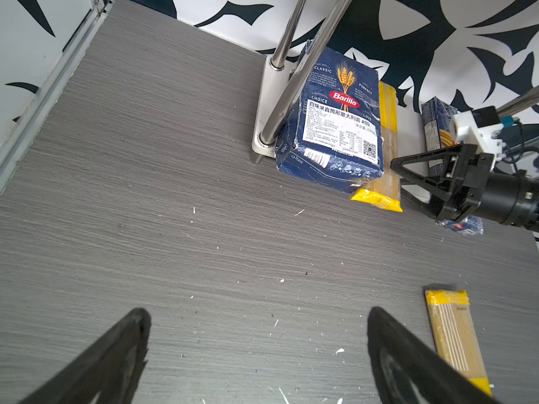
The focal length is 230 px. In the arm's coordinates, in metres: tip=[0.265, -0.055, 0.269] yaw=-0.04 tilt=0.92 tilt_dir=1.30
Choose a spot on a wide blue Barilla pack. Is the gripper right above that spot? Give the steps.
Wide blue Barilla pack: at (328, 143)
Where the gripper would land: (201, 306)
Gap right in the image ≈ 0.142 m
Gap up in the image ≈ 0.191 m
Image right, in the arm's axes = (cos(yaw), sin(yaw)) = (cos(-0.04), sin(-0.04)) = (0.999, -0.040)
Image up, in the arm's axes = (-sin(yaw), cos(yaw)) = (0.040, 0.999)
Move = gap right * image right + gap up * image up = 0.142 * (0.999, -0.040) + 0.191 * (0.040, 0.999) = (0.149, 0.185) m
Goal = tip + move = (0.265, -0.055) + (0.149, 0.185) = (0.414, 0.130) m
Distance to move = sqrt(0.149^2 + 0.185^2) = 0.238 m
Lined up (within 0.02 m)? 0.238 >= 0.02, so no
